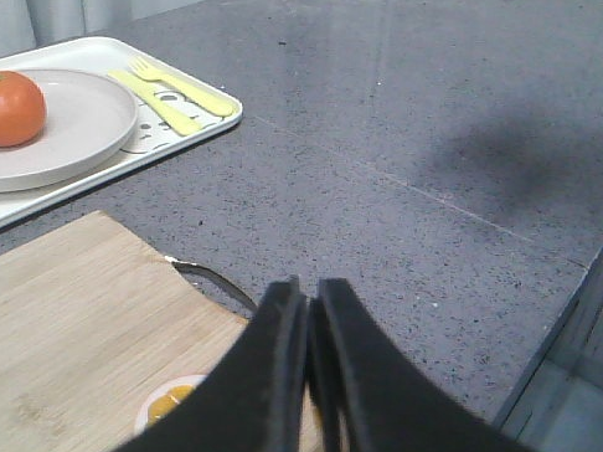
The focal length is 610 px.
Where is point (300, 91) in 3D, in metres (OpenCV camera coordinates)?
(-0.001, -0.148, 0.659)

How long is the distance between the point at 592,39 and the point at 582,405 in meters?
0.87

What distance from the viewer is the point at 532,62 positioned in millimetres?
746

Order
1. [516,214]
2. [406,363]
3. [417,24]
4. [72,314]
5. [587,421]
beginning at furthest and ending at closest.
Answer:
1. [587,421]
2. [417,24]
3. [516,214]
4. [72,314]
5. [406,363]

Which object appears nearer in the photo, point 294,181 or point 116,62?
point 294,181

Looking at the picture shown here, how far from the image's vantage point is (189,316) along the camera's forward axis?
0.37 metres

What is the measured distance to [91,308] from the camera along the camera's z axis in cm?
37.5

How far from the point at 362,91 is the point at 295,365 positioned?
59.5 centimetres

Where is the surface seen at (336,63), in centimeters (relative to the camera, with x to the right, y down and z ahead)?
(4.3, -19.5, 72.1)

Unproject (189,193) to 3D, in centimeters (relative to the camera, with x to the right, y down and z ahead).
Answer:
(-9.2, -2.7, 49.8)

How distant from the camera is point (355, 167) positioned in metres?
0.54

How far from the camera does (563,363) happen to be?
1383 mm

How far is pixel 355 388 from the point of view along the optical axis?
0.265 feet

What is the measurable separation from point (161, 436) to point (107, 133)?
0.53 metres

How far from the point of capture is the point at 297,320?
10.8 cm

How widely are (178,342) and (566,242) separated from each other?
30.0 centimetres

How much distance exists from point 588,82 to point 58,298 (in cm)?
62.1

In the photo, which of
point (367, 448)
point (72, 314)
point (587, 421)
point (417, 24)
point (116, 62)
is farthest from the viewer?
point (587, 421)

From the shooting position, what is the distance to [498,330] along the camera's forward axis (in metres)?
0.40

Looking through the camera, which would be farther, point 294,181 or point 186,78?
point 186,78

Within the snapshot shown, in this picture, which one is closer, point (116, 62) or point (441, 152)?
point (441, 152)

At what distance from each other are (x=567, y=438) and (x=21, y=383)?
124.1 cm

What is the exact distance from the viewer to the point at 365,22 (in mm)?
840
